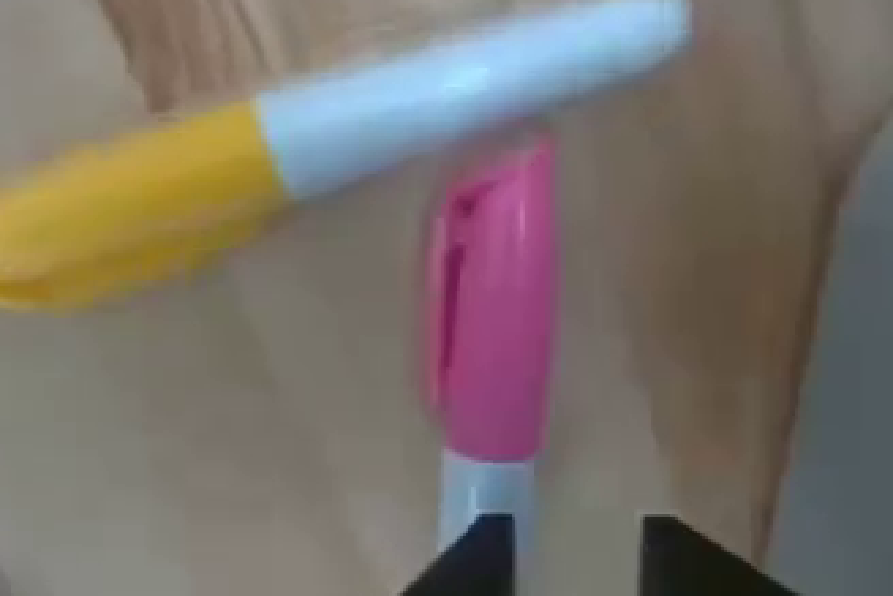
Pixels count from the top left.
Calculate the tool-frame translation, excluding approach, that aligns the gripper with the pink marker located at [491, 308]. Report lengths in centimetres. Left: 1.1 centimetres, then up: 2.7 centimetres
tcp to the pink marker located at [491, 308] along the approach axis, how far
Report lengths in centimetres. About 1.2 centimetres
